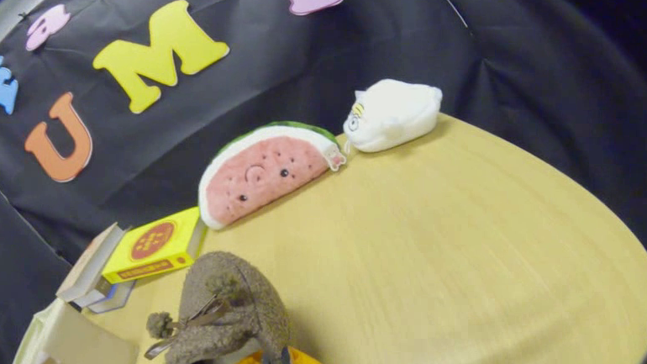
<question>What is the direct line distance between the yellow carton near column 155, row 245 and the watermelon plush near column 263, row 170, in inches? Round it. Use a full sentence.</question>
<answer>The distance of the yellow carton near column 155, row 245 from the watermelon plush near column 263, row 170 is about 12 in.</answer>
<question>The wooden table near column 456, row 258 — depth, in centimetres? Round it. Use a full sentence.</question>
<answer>Along the camera's viewing axis, the wooden table near column 456, row 258 is 23 cm out.</answer>
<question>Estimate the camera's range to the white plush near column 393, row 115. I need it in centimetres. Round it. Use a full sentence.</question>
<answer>The white plush near column 393, row 115 sits 43 cm from the camera.</answer>
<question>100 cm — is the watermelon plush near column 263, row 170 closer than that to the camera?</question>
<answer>Yes.</answer>
